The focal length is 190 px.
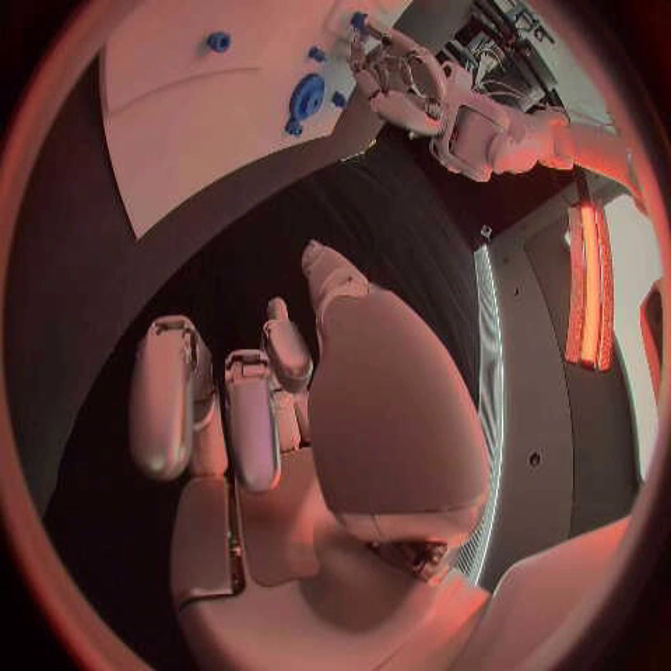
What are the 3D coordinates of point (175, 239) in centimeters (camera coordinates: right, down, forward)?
(-20.9, -10.5, 19.6)

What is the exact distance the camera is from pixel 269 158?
0.837ft

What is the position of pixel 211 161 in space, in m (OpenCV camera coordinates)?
(-0.133, -0.159, 0.156)

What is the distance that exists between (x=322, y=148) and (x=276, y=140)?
0.20 metres

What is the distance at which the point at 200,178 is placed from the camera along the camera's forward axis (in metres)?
0.16

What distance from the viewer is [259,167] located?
252mm

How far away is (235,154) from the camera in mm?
180

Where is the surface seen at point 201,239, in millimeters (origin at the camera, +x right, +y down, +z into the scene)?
(-206, -125, 252)

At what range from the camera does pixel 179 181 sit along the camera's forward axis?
135mm

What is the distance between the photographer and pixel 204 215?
0.733ft

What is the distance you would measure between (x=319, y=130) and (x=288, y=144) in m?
0.09

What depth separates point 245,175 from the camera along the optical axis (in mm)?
240

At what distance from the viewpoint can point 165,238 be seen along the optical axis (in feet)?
0.58

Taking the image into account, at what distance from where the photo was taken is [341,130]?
36.1cm
